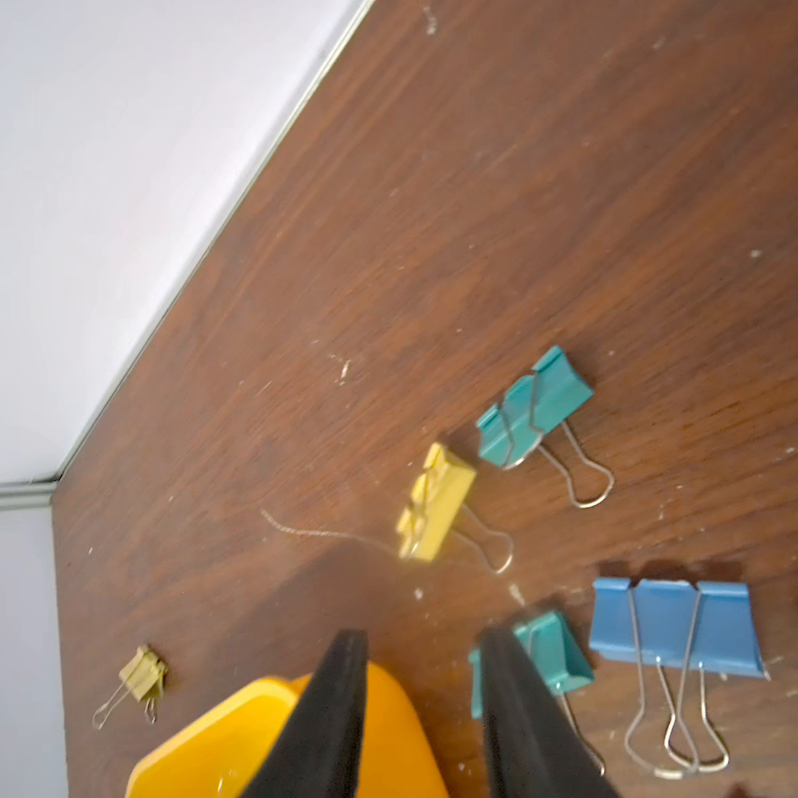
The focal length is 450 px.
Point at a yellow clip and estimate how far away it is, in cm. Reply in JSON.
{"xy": [443, 486], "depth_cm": 21.5}
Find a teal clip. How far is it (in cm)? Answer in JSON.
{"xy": [544, 636], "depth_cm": 18.6}
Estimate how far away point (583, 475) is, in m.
0.189
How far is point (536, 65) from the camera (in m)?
0.221
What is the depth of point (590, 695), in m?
0.180
